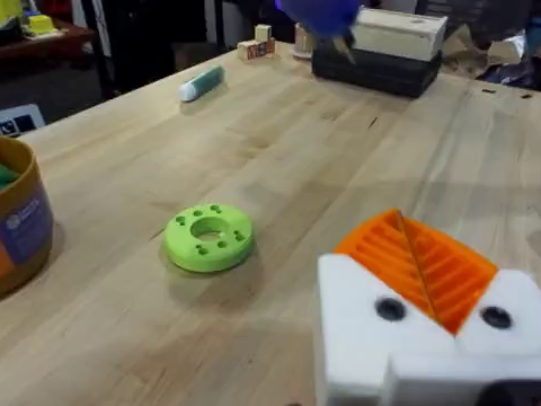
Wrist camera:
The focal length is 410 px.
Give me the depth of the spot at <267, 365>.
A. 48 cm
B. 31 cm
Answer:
B. 31 cm
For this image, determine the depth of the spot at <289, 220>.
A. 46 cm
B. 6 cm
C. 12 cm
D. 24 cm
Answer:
A. 46 cm
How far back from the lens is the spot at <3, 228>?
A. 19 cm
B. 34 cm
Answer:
B. 34 cm
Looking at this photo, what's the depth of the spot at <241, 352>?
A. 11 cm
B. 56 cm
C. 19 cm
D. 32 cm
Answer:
D. 32 cm
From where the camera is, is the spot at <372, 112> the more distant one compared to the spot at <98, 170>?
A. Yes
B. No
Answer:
A. Yes
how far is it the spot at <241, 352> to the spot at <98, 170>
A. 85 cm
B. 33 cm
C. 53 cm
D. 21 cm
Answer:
B. 33 cm
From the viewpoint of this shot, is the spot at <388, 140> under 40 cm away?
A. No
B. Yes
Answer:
A. No
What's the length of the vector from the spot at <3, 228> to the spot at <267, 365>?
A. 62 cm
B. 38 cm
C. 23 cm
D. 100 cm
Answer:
C. 23 cm
